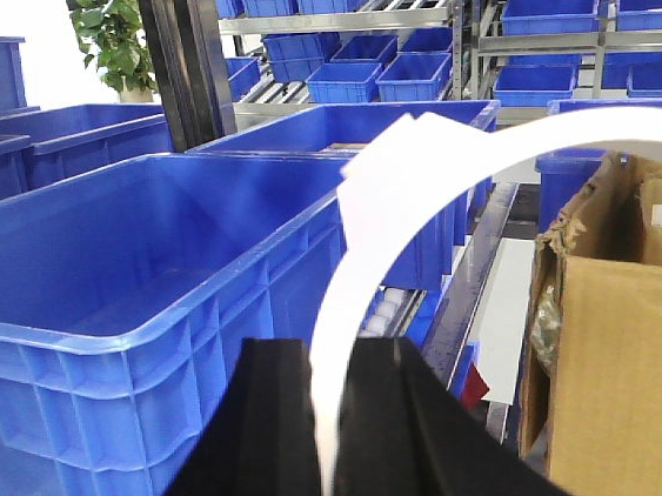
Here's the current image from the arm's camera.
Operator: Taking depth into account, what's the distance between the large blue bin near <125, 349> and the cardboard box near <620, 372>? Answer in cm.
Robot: 24.5 cm
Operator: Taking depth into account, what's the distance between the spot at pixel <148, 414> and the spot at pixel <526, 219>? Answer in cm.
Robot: 77.6 cm
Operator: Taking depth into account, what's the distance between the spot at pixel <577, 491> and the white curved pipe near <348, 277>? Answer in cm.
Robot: 29.3 cm
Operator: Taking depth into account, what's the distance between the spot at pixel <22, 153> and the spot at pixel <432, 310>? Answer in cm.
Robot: 55.4 cm
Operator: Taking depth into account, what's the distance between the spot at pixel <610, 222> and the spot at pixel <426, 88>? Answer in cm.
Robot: 178.4 cm
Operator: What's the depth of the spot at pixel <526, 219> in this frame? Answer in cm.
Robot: 95.4 cm
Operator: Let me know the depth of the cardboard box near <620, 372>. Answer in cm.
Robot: 30.2 cm
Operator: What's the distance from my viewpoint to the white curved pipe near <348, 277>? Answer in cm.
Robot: 10.8 cm
